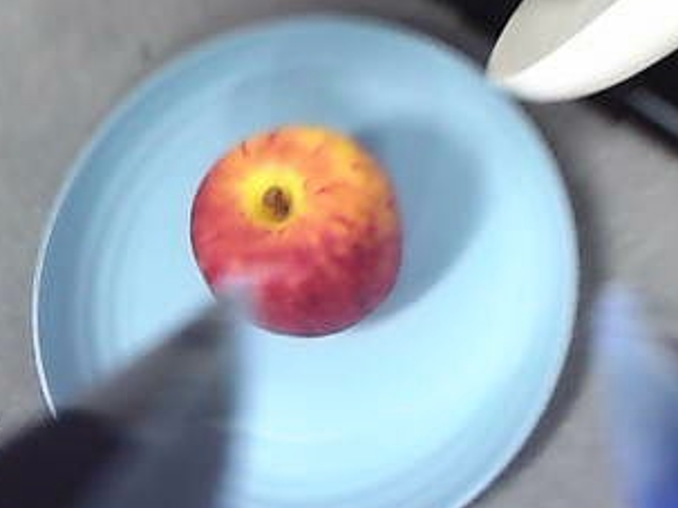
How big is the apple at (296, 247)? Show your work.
Real span: about 7.0 cm
Edge pixels: (296, 126), (296, 334)
Apparent span = 334 - 126 = 208 px
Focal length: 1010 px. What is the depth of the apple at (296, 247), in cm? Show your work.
Depth = focal length * real span / apparent span = 1010 * 7.0 / 208 = 34.0 cm
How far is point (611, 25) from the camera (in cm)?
26.2
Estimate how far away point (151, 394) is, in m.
0.10
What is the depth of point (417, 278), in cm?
38.7
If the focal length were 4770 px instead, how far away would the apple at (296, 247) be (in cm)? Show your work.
Depth = focal length * real span / apparent span = 4770 * 7.0 / 208 = 160.5 cm
